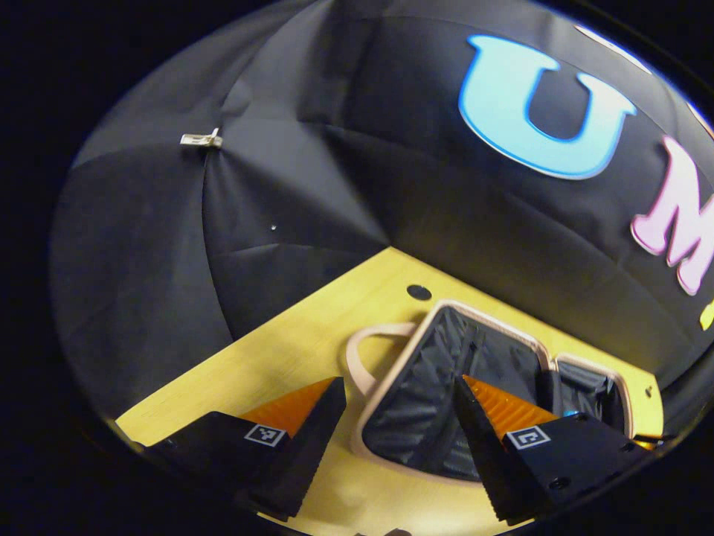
The distance between the lens and pixel [555, 303] is 38.2 cm.
Of the suitcase located at [439, 394] and pixel [487, 356], the one in front from the camera's view is the suitcase located at [439, 394].
Measured from the camera, pixel [407, 115] is 34.7 cm away.
In camera coordinates, pixel [443, 160] has a depth of 37.0 cm.
Of pixel [232, 132] and pixel [496, 158], the one nearer the lens is pixel [496, 158].
The camera's distance to pixel [323, 199] comes out to 53.4 cm.
